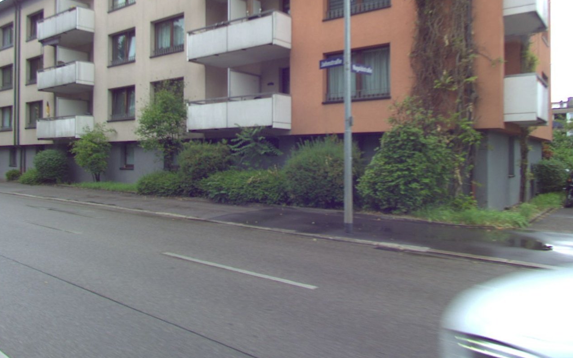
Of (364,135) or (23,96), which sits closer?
(364,135)

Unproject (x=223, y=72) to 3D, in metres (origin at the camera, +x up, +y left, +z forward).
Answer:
(4.43, 2.70, 18.92)

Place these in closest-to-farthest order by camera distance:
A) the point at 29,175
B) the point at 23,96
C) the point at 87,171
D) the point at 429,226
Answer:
the point at 429,226 → the point at 87,171 → the point at 29,175 → the point at 23,96

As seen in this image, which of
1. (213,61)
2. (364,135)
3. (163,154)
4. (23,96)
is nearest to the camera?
(364,135)

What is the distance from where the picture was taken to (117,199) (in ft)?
55.1

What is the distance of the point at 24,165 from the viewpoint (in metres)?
28.8

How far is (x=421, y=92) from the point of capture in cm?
1272

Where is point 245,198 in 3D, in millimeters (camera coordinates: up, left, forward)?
(-616, 1333, 14671)

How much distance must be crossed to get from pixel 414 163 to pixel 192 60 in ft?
33.3

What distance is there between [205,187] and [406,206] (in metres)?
7.33

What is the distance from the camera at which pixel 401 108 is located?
11.5 metres

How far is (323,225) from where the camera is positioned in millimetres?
12953

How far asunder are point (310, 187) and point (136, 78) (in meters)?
12.2

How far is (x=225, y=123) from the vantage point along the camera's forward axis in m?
16.3

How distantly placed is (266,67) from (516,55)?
8.68 m

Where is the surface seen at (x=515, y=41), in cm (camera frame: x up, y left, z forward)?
(417, -710, 1397)

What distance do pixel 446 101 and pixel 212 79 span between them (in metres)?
9.89

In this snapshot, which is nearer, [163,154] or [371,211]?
[371,211]

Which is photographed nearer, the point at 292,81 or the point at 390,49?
the point at 390,49

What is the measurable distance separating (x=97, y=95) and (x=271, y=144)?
40.4 feet

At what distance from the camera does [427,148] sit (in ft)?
36.6

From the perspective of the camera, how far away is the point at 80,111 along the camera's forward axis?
81.8 ft

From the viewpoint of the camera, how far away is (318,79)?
49.1ft
